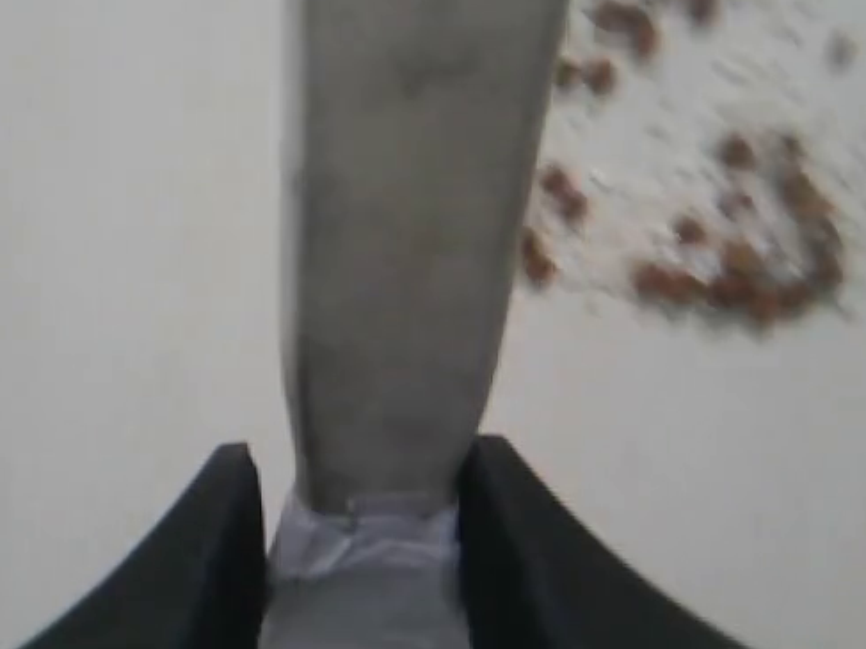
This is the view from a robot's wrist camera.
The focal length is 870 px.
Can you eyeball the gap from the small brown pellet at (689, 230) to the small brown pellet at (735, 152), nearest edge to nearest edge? approx. 0.6 in
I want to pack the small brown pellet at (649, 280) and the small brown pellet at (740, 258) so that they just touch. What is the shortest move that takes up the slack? approx. 0.5 in
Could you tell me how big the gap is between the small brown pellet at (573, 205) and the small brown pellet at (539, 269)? approx. 0.3 in
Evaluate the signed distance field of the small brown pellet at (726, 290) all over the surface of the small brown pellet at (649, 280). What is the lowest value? approx. 0.4 in
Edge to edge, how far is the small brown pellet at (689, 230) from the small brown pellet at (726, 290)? approx. 0.4 in
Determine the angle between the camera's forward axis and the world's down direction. approx. 20 deg
